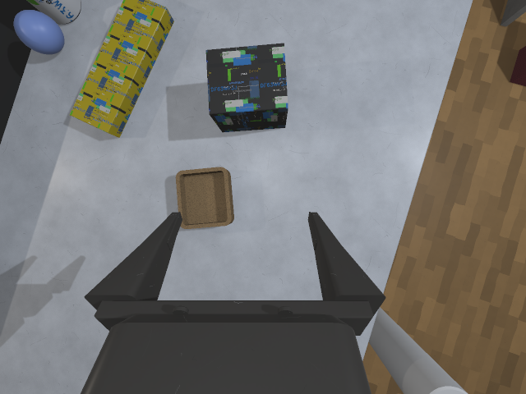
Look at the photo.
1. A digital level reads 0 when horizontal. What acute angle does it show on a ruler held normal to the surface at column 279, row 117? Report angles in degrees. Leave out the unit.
0
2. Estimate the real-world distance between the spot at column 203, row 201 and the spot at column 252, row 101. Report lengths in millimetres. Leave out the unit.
196
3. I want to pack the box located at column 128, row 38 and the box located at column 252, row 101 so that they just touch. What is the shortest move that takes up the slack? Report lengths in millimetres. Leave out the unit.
129
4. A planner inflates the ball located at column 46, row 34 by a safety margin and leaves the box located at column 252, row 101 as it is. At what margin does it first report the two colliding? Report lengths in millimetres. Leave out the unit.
297
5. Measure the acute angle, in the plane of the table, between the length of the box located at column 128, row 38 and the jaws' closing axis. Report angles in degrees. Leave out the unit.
65
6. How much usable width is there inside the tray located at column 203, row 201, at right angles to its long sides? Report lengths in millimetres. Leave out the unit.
79
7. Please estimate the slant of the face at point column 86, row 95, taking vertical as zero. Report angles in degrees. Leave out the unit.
90
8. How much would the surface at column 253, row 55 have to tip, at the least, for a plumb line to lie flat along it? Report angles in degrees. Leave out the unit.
90
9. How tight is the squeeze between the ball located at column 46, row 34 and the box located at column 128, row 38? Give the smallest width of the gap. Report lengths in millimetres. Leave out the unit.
82
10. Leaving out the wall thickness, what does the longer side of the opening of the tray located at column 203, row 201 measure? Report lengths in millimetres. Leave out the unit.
89
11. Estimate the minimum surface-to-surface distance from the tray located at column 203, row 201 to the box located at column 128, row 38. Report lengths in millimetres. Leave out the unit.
144
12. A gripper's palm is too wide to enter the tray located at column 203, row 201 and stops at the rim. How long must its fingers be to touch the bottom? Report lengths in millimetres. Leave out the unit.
22
